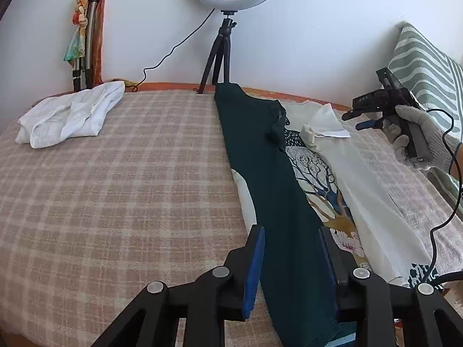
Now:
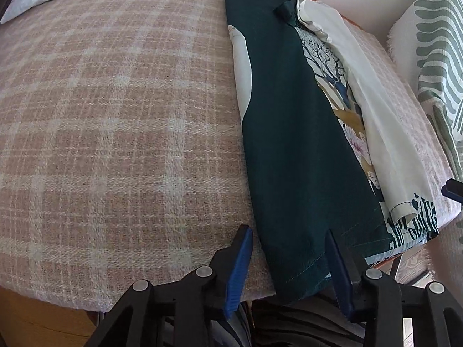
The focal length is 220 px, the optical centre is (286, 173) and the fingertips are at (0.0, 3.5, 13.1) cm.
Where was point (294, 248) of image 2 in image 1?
[300, 327]
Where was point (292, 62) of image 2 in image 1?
[286, 190]
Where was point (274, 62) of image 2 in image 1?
[271, 195]
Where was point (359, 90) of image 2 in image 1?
[348, 193]
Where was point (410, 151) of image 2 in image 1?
[404, 229]
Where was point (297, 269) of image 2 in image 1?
[302, 344]
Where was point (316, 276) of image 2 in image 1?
[318, 344]
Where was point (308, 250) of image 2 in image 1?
[311, 329]
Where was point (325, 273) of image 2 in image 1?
[323, 343]
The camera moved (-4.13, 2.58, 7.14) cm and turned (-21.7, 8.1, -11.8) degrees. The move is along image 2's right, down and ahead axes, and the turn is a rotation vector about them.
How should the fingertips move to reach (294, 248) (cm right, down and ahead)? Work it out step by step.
In image 1: (300, 327)
Lens distortion: too large to triangulate
Estimated depth ≈ 12.4 cm
Right of the camera ≈ 0.5 cm
Down from the camera ≈ 4.4 cm
Offset = (right, down, depth) − fingertips = (0.5, 4.4, 12.4) − (0.0, 3.5, 13.1) = (0.5, 0.9, -0.7) cm
Would the fingertips close on that exact spot? yes
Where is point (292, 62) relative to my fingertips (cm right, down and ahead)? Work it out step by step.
In image 1: (286, 190)
Lens distortion: too large to triangulate
Estimated depth ≈ 21.2 cm
Right of the camera ≈ 0.7 cm
Down from the camera ≈ -11.7 cm
Offset = (right, down, depth) − fingertips = (0.7, -11.7, 21.2) − (0.0, 3.5, 13.1) = (0.7, -15.2, 8.1) cm
Would the fingertips close on that exact spot? no
